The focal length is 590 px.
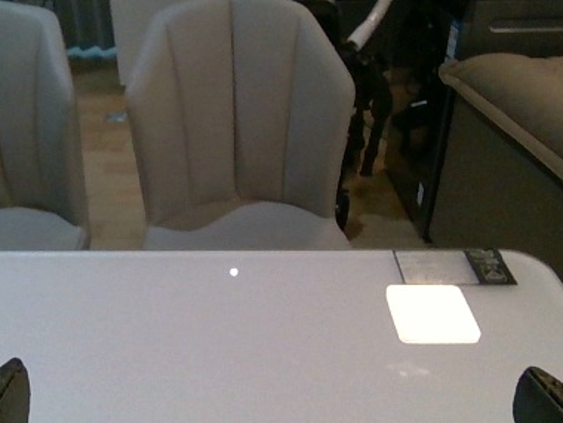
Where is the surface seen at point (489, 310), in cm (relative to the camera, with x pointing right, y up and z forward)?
(23.9, -11.6, 70.2)

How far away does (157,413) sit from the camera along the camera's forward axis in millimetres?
538

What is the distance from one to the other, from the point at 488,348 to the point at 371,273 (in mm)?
168

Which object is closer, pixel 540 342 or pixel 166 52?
pixel 540 342

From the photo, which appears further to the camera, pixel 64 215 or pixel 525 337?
pixel 64 215

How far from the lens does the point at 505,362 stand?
2.063 feet

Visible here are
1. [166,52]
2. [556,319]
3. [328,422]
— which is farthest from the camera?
[166,52]

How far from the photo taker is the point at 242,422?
0.536m

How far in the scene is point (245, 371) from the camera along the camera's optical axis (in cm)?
59.3

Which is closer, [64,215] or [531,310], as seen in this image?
[531,310]

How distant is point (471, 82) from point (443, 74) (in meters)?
0.134

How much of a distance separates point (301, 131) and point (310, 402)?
0.723 meters

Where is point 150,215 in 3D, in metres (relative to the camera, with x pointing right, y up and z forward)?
(-0.284, -0.010, 1.256)

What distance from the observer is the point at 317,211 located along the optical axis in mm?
1286

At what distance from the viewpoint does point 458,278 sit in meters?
0.752

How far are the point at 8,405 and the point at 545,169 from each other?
139.9cm

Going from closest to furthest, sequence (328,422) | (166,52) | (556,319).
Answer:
(328,422) → (556,319) → (166,52)

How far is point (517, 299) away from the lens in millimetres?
725

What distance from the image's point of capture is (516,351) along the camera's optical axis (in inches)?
25.41

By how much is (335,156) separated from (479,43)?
30.71 inches

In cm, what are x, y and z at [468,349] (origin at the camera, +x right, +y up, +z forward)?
(19.9, -14.8, 64.2)

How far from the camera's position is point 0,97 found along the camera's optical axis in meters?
1.179

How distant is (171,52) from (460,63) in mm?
932
